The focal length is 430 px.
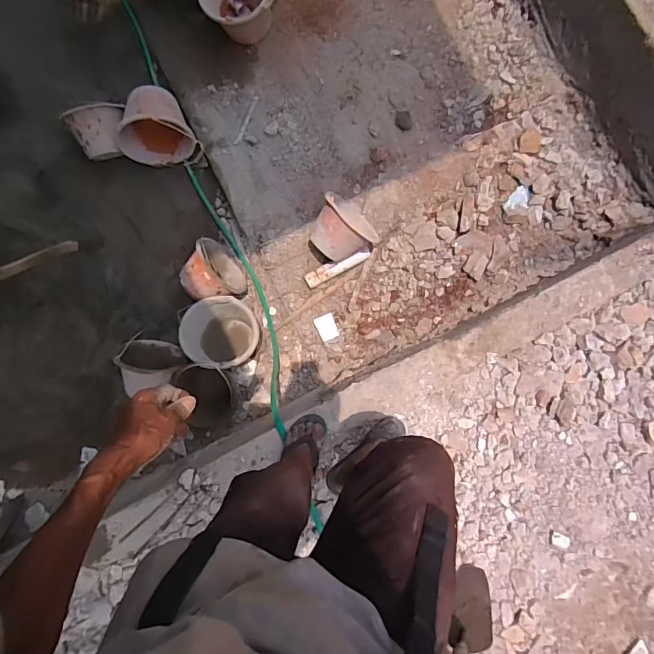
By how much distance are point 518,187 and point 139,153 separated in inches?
58.17

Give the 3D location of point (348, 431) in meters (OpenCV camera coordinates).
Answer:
(0.063, 0.308, 1.268)

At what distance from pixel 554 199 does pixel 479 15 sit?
2.538 feet

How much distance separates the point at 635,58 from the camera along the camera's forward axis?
54.39 inches

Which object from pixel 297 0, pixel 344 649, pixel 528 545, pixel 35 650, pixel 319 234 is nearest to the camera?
pixel 35 650

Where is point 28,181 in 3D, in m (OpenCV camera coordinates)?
(-1.225, -0.596, 1.764)

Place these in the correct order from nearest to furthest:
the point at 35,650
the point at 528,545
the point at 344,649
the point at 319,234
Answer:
the point at 35,650
the point at 344,649
the point at 528,545
the point at 319,234

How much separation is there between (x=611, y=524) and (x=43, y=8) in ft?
9.225

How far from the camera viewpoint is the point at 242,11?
65.40 inches

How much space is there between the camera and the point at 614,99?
1509 mm

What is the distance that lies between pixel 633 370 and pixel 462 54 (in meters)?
1.304

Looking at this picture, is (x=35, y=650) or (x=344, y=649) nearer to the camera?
(x=35, y=650)

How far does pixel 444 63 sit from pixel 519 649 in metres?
1.989

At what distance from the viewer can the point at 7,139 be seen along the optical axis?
1.754m

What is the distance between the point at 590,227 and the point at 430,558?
1.494 metres

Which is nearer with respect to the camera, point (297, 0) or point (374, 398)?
point (374, 398)

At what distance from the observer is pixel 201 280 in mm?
1578

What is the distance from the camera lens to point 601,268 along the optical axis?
126.5cm

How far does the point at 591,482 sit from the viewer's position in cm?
125.2

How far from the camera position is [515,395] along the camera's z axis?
1265mm

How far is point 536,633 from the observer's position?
3.997ft

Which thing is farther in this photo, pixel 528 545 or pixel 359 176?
pixel 359 176

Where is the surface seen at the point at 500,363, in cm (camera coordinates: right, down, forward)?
(51.2, 10.9, 127.1)
